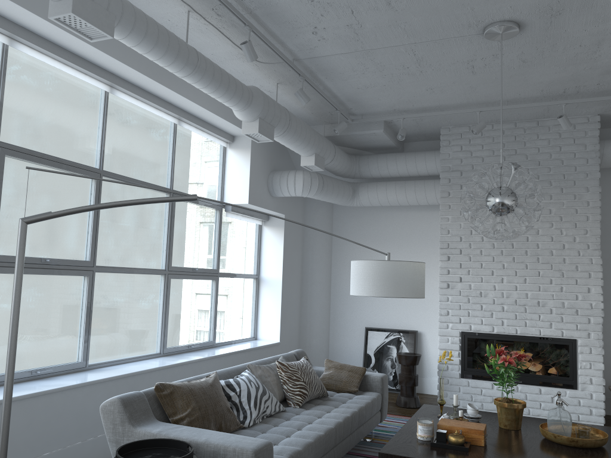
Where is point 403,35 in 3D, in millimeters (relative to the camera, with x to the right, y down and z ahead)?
(742, -1472, 4023)

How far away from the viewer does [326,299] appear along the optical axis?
714 centimetres

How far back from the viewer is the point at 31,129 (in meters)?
18.2

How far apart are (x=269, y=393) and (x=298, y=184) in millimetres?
2887

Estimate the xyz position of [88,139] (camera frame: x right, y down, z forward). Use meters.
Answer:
(-8.52, -3.53, 20.80)

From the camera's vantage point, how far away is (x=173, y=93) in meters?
4.62

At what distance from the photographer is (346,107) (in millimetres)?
5721

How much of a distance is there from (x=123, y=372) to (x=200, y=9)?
108 inches

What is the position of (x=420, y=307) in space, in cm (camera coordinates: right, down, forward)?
(147, 100, 673)

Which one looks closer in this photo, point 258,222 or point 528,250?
point 528,250

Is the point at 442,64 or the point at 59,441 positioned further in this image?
the point at 442,64

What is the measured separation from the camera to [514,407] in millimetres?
3493

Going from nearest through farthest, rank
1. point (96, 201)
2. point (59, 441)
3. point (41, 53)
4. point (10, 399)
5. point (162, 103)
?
point (10, 399) < point (59, 441) < point (41, 53) < point (96, 201) < point (162, 103)

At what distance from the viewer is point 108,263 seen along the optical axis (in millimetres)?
20371

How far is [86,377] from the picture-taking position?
150 inches

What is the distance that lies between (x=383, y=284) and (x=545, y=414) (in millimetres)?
3741

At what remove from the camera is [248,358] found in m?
5.76

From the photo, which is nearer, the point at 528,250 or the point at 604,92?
the point at 604,92

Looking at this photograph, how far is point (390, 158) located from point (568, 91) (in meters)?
2.17

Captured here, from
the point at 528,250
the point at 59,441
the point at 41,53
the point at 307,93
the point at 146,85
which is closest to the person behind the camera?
the point at 59,441

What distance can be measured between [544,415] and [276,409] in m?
3.33

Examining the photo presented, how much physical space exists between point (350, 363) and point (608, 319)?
3.10 metres

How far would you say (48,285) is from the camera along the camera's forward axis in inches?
750
